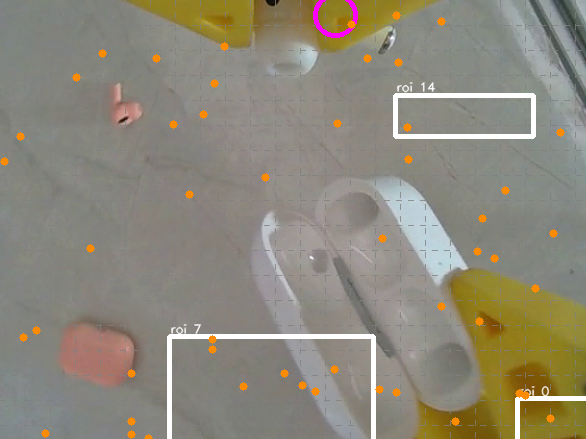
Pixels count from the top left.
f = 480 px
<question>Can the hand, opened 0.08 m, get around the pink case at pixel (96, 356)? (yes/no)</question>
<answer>Yes</answer>
